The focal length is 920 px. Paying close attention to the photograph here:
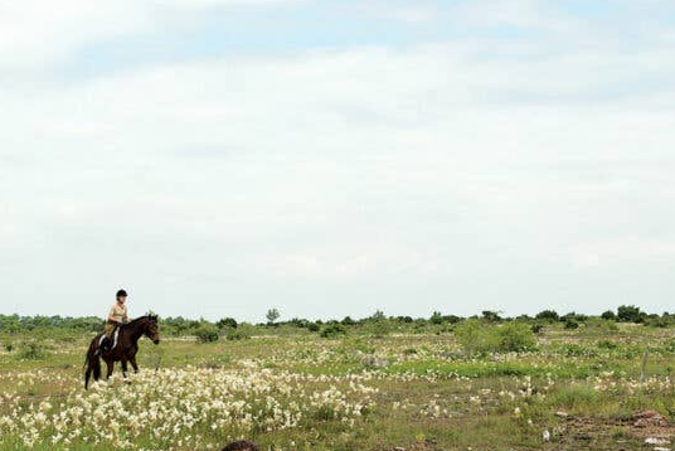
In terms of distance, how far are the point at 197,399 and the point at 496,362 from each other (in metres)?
14.9

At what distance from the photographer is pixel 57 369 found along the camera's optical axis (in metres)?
34.1

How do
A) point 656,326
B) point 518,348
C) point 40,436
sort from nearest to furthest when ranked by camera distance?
1. point 40,436
2. point 518,348
3. point 656,326

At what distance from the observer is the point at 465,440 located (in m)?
17.8

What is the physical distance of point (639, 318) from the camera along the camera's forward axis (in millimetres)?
79859

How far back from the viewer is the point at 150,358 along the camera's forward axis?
39732 mm

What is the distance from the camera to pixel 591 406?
2090 centimetres

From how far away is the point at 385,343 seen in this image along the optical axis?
49669 mm

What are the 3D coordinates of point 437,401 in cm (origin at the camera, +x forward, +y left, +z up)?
(2162, -229, -409)

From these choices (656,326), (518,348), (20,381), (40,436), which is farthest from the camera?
(656,326)

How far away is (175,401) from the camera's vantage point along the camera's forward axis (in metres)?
19.4

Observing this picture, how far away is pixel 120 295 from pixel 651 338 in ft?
112

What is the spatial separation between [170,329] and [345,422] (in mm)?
53343

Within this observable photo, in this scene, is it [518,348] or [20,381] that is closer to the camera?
[20,381]

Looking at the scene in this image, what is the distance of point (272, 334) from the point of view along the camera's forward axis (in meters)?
65.3

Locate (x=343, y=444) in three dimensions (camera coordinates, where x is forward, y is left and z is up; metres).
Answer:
(16.91, -0.10, -4.03)

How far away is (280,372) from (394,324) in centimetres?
4646

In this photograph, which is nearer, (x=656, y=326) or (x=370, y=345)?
(x=370, y=345)

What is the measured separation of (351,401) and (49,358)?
24.9 m

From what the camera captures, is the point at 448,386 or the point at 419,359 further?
the point at 419,359

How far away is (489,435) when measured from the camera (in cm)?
1821

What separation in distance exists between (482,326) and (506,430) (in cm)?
3143

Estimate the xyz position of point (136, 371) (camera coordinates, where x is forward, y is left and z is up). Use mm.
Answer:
(27273, 6073, -4412)
